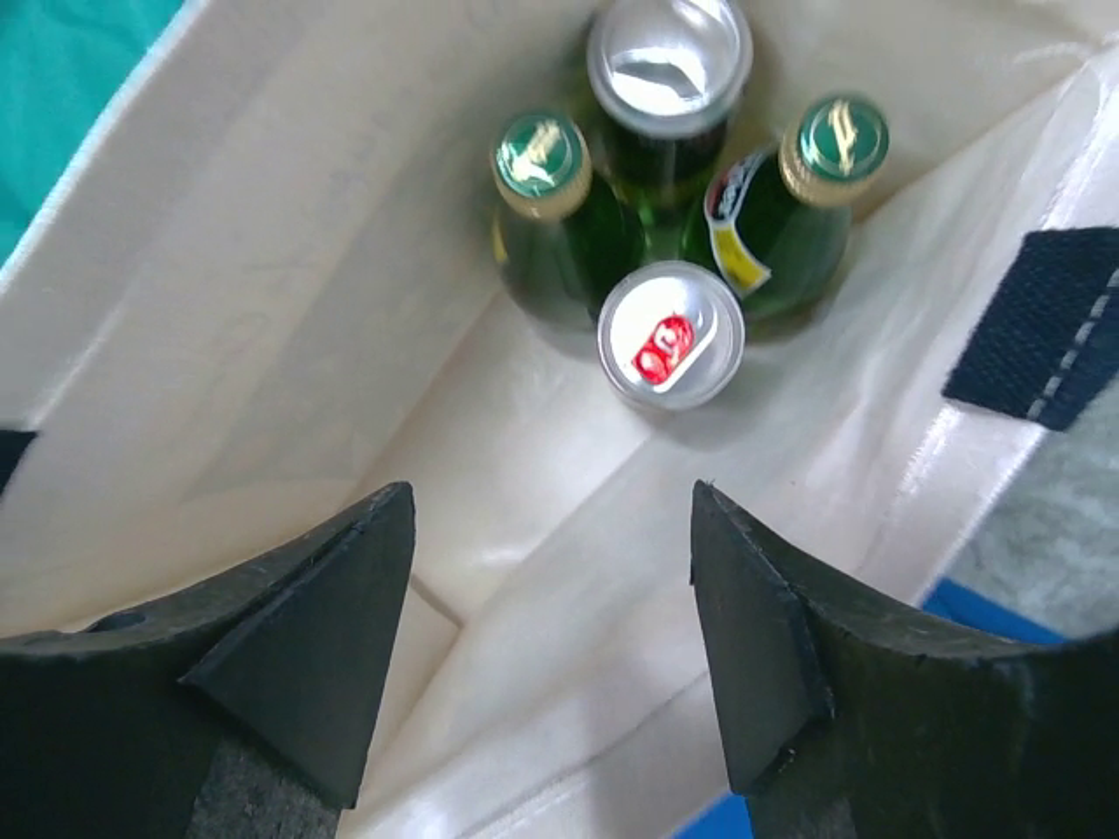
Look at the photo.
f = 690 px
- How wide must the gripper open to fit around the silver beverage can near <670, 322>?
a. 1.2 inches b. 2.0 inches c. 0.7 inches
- b
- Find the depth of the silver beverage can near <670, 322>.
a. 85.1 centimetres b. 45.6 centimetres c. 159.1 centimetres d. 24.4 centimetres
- d
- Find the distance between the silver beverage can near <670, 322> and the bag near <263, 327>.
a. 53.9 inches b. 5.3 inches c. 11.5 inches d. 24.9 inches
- b
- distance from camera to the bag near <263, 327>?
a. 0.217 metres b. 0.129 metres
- a
